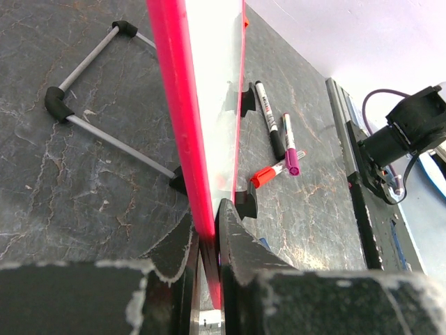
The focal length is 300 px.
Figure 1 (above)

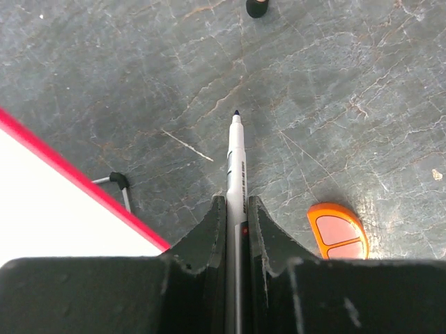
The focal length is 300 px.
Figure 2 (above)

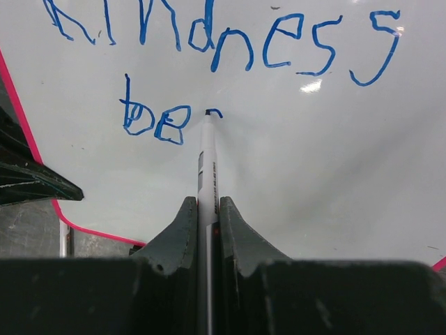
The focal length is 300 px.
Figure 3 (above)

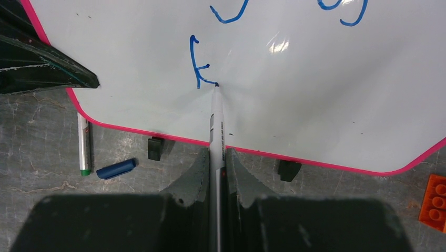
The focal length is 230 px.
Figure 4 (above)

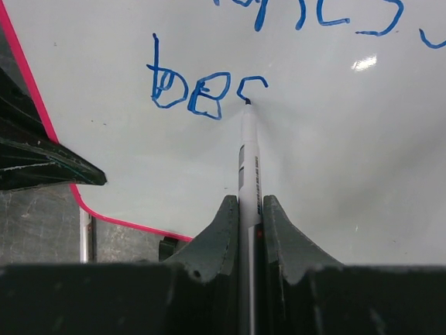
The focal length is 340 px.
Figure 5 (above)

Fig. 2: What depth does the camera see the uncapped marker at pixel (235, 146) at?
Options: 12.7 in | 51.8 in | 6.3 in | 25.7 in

6.3 in

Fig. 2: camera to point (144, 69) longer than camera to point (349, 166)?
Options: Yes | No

Yes

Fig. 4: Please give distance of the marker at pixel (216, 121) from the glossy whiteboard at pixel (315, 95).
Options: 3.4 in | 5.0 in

3.4 in

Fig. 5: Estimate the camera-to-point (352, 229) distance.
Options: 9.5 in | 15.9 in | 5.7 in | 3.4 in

9.5 in

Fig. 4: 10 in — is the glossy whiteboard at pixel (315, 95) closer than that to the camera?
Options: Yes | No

Yes

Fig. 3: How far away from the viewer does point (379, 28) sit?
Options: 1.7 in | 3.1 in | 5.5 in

5.5 in

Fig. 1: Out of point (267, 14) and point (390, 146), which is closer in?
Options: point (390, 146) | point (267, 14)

point (390, 146)

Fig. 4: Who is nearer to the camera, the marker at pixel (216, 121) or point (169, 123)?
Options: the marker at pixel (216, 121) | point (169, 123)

the marker at pixel (216, 121)

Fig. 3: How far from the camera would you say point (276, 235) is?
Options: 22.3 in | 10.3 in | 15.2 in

10.3 in

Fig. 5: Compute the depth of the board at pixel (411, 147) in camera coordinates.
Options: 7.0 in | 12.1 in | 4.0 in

7.0 in

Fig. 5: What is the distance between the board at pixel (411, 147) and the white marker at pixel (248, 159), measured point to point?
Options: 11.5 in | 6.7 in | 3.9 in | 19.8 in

3.9 in

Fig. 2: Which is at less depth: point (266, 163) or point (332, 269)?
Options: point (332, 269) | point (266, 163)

point (332, 269)

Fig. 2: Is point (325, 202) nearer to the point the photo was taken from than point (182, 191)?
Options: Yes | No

Yes

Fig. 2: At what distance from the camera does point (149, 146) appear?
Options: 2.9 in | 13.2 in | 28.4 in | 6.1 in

13.2 in

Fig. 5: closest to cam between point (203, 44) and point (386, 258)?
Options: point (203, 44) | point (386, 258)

point (203, 44)

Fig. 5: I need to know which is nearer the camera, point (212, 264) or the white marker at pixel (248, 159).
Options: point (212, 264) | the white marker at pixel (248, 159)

point (212, 264)

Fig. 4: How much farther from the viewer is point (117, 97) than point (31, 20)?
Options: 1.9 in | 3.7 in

1.9 in

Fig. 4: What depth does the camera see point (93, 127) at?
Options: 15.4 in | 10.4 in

10.4 in

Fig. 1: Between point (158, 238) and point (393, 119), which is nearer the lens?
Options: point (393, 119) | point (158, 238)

point (158, 238)

